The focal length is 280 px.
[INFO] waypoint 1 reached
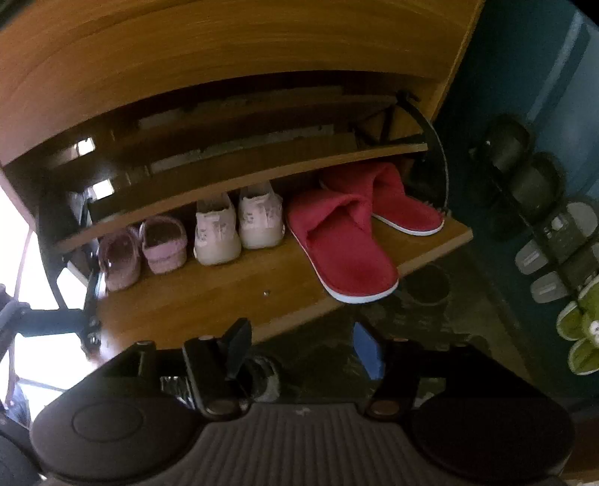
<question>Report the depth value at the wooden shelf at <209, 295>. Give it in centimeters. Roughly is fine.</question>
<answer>roughly 32 centimetres</answer>
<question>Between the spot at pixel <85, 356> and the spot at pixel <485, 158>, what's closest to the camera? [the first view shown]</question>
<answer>the spot at pixel <85, 356></answer>
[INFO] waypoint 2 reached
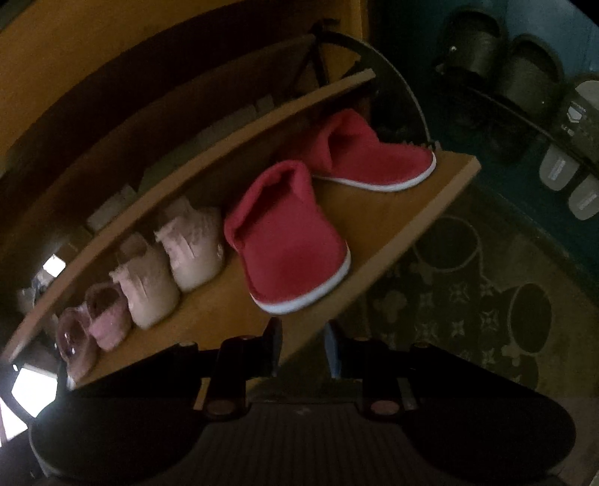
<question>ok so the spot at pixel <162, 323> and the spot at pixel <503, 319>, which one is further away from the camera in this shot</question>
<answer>the spot at pixel <503, 319></answer>
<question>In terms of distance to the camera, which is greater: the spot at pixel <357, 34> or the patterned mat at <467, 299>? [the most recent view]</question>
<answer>the patterned mat at <467, 299></answer>
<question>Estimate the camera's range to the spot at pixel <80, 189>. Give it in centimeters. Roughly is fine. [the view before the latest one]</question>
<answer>roughly 35 centimetres</answer>
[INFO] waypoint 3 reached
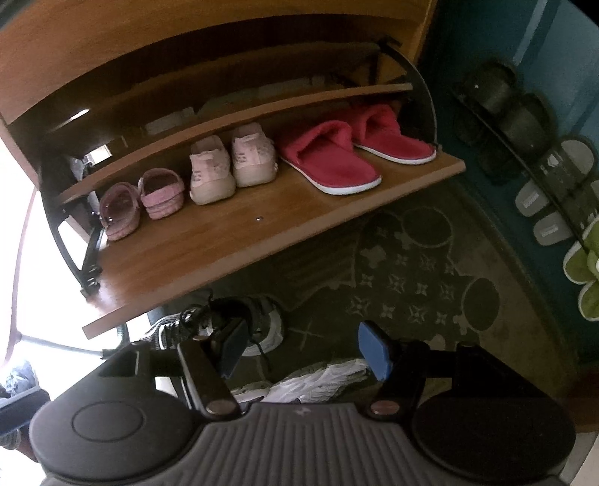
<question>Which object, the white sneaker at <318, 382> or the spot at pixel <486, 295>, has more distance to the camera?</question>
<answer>the spot at pixel <486, 295></answer>
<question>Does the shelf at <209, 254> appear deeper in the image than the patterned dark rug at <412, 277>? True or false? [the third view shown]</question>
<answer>false</answer>
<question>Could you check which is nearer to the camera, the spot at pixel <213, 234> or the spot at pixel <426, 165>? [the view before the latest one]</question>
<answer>the spot at pixel <426, 165></answer>
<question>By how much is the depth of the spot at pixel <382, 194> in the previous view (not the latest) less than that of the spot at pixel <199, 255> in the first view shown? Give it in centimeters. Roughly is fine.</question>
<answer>9 centimetres</answer>
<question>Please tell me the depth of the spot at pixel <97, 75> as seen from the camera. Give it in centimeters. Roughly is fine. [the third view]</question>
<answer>roughly 30 centimetres</answer>
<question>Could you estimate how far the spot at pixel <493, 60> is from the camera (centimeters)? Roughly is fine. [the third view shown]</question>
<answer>roughly 40 centimetres</answer>
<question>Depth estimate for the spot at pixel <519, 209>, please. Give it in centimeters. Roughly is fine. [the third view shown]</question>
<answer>roughly 52 centimetres</answer>
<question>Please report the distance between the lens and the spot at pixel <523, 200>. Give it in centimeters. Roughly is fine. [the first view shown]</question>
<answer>roughly 45 centimetres</answer>
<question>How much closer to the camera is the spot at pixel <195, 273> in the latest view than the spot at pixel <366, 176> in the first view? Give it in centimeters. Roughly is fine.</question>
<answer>19 centimetres</answer>
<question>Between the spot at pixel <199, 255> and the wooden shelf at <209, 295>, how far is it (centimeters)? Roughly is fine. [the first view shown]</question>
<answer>roughly 7 centimetres</answer>
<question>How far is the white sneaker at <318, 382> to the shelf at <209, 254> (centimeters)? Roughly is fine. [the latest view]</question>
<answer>roughly 22 centimetres</answer>
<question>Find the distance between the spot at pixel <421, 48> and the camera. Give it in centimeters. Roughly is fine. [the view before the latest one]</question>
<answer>roughly 41 centimetres</answer>
